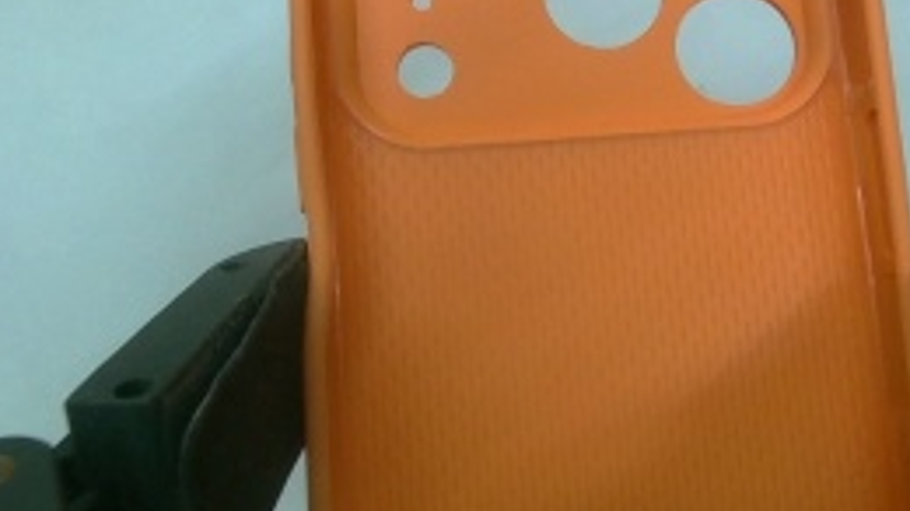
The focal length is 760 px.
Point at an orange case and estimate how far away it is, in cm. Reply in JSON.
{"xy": [628, 463], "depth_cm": 8.4}
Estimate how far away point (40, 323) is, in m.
0.161
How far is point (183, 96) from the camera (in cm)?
18.7
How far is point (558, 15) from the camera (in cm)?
19.4
